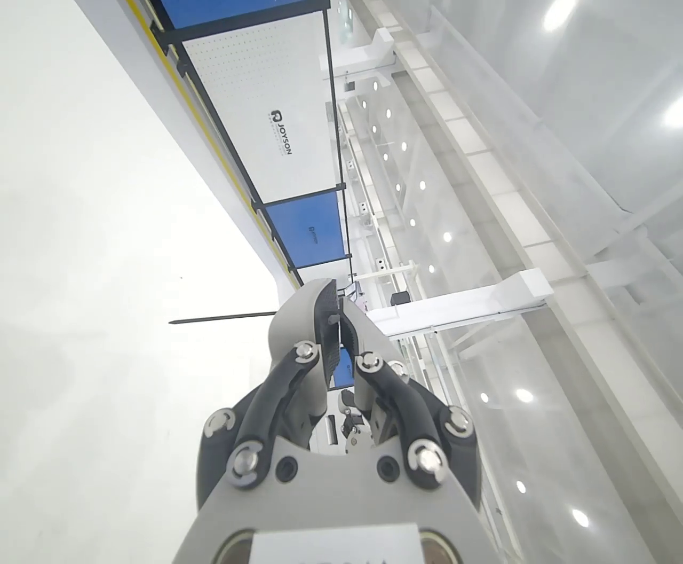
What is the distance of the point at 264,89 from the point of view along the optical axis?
62.92 inches

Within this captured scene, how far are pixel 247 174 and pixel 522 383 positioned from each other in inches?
179.37

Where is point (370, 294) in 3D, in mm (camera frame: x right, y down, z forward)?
(790, -61, 5610)

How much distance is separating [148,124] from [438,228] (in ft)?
16.972

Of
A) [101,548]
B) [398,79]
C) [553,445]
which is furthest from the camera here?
[398,79]

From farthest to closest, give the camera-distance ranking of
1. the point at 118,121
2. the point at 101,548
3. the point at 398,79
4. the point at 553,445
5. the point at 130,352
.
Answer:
1. the point at 398,79
2. the point at 553,445
3. the point at 118,121
4. the point at 130,352
5. the point at 101,548

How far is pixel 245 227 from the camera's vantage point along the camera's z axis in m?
2.101

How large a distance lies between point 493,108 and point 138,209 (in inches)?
188.56

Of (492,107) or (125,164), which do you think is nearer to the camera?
(125,164)

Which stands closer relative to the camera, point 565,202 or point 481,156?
point 565,202

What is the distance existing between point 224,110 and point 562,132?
141.13 inches

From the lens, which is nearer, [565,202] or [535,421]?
[565,202]

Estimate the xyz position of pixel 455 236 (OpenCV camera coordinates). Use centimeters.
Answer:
(220.0, -112.0, 446.5)

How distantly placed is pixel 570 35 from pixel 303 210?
339.4 centimetres

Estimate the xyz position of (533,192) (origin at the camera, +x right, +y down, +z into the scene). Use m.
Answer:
(2.562, -1.374, 3.099)

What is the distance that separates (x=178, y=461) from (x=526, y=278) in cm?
367.4

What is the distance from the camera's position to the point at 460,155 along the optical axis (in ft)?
12.086

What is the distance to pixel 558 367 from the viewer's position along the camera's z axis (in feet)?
9.843

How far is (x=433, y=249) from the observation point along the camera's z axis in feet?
16.060

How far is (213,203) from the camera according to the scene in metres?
0.438

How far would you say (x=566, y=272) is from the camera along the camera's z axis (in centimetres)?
287.7

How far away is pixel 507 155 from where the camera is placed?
3.375 meters

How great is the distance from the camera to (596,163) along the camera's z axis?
2434 millimetres
